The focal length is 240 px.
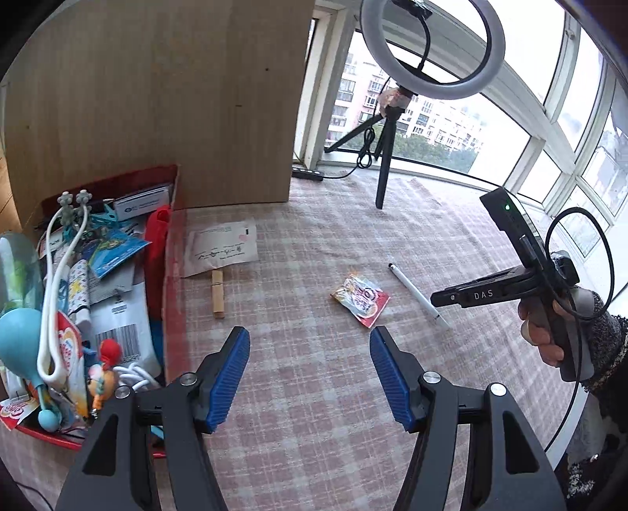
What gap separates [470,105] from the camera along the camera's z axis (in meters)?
0.453

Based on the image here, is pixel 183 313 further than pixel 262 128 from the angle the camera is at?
No

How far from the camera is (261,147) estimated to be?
306mm

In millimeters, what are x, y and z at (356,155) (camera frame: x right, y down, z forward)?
(107, -258, 512)

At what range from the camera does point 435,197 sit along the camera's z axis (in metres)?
0.512

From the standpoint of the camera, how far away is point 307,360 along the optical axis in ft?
0.737

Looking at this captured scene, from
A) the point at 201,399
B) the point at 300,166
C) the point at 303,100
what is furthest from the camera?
the point at 300,166

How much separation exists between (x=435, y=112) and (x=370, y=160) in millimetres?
310

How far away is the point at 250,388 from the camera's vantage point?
19.6 centimetres

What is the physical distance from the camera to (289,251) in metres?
0.311

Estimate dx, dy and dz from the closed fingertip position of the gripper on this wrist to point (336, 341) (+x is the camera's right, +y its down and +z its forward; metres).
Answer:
(0.028, 0.044, 0.113)

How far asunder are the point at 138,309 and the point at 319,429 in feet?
0.594

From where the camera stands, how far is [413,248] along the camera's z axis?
1.202ft

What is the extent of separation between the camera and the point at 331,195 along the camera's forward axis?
1.363 ft

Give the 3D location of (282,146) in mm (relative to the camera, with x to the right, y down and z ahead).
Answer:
(-40, -173, 314)

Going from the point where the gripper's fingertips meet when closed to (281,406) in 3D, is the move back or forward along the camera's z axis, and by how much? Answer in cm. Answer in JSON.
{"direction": "forward", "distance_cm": 6.0}

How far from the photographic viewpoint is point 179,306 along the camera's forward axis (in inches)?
7.66

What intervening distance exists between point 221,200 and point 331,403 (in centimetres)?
30.9

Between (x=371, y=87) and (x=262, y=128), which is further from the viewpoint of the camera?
(x=371, y=87)

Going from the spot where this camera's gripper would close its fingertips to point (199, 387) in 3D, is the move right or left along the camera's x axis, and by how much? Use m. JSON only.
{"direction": "left", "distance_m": 0.037}

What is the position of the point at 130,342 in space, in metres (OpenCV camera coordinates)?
(-0.124, 0.052, 0.127)

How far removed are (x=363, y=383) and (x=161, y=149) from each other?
1.248ft

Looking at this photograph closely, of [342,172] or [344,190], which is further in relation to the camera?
[342,172]

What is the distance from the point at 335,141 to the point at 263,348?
0.440 meters

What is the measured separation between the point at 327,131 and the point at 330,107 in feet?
0.176

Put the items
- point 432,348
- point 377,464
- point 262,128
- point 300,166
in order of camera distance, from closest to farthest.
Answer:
1. point 377,464
2. point 432,348
3. point 262,128
4. point 300,166

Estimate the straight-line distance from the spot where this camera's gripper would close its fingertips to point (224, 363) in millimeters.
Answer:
58
